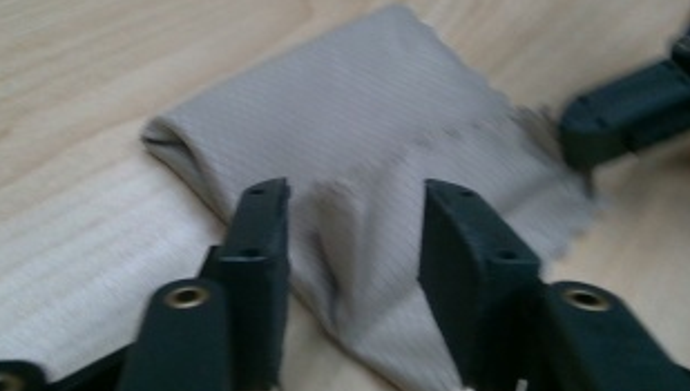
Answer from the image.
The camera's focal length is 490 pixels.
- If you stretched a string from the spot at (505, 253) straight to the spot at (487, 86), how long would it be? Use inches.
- 6.0 in
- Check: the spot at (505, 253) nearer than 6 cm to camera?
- nope
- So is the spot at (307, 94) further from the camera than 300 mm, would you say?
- nope
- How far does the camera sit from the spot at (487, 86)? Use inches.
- 8.4 in
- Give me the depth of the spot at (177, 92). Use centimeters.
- 16.6 cm
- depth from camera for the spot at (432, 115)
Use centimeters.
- 18.5 cm
